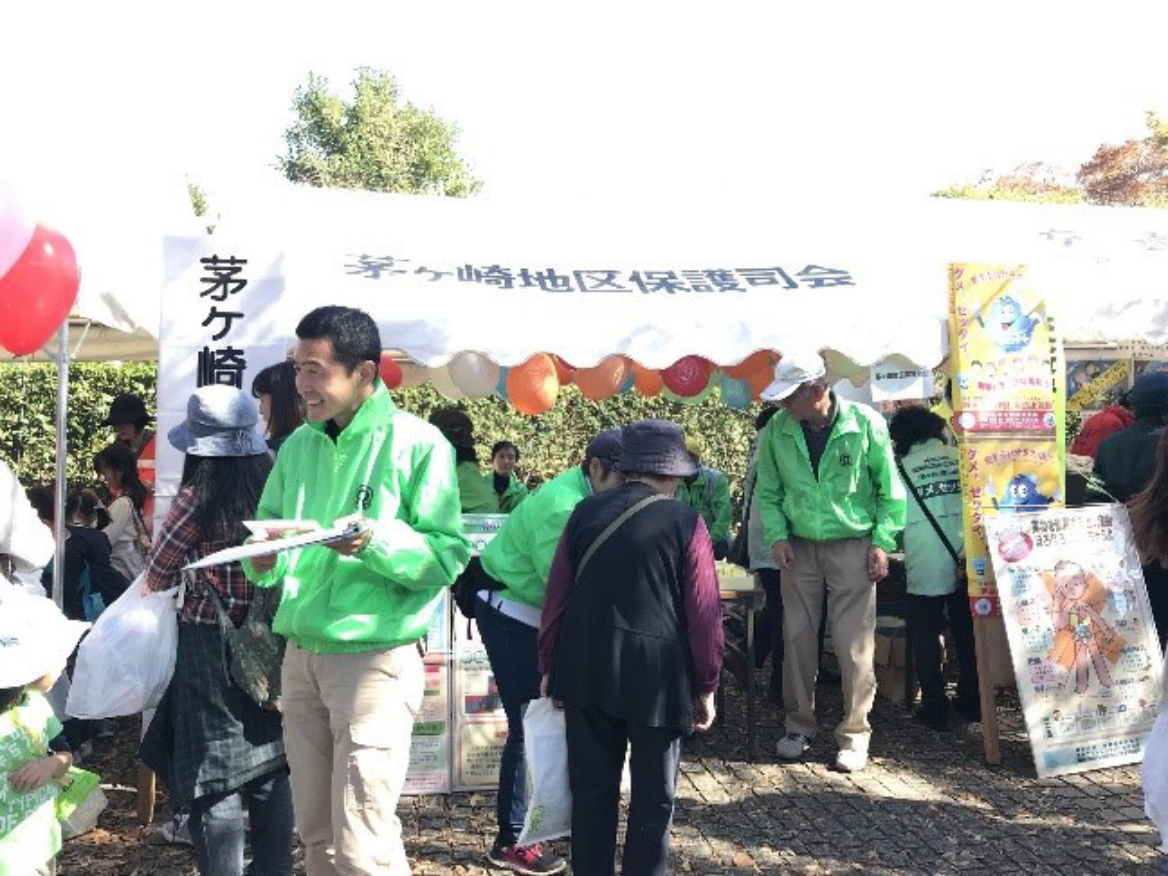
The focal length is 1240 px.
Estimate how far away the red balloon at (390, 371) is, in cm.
808.6
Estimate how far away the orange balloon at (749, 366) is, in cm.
763.7
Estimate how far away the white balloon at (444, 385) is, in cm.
839.8
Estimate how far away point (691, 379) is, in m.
7.980
